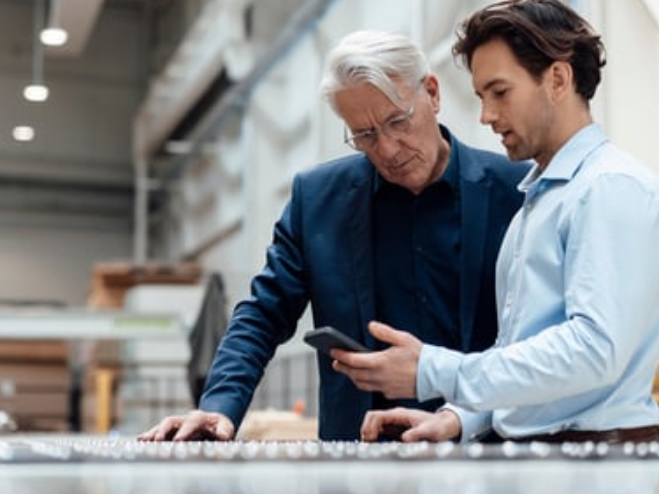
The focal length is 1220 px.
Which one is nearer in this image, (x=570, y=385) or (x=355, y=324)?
(x=570, y=385)

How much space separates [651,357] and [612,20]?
15.5 ft

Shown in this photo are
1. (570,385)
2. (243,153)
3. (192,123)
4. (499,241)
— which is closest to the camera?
(570,385)

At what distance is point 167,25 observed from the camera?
1699 cm

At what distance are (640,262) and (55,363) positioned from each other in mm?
13971

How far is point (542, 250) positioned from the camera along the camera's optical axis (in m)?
1.56

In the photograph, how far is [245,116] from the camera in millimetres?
12718

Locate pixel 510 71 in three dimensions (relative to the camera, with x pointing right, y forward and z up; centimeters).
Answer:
(24, 162, 23)

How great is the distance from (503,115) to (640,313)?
34 centimetres

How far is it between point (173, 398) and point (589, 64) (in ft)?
40.1

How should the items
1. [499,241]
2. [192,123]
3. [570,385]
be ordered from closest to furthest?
[570,385] → [499,241] → [192,123]

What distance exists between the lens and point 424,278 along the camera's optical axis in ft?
6.66

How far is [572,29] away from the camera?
1.64m

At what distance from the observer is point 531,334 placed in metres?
1.55

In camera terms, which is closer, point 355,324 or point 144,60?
point 355,324

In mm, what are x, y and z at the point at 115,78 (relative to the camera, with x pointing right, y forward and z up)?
(-3033, 17375, 2387)

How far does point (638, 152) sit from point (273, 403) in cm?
605

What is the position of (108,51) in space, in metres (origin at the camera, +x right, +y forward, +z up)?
(-3.12, 17.33, 2.75)

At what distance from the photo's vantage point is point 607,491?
2.20 ft

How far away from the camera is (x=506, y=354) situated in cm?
145

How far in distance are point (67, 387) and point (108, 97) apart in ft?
15.0

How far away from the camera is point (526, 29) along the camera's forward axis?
1597 mm

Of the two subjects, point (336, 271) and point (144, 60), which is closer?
point (336, 271)
